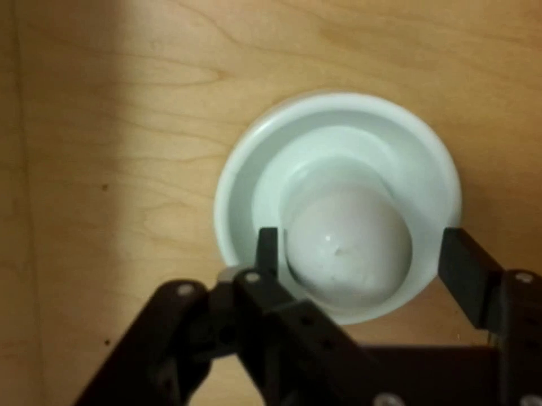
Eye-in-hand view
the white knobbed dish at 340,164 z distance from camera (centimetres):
16.7
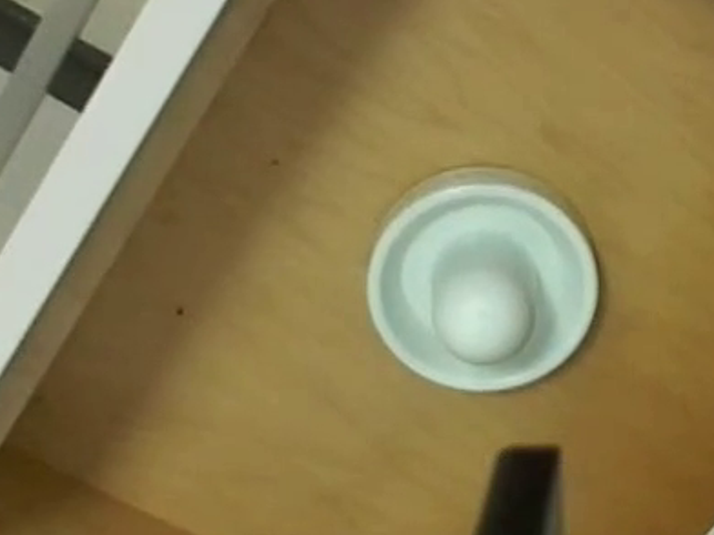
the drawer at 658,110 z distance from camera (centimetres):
57.0
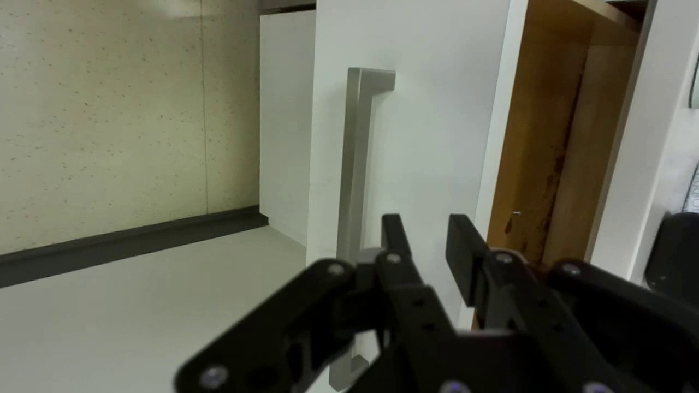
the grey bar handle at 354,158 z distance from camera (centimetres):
25.7
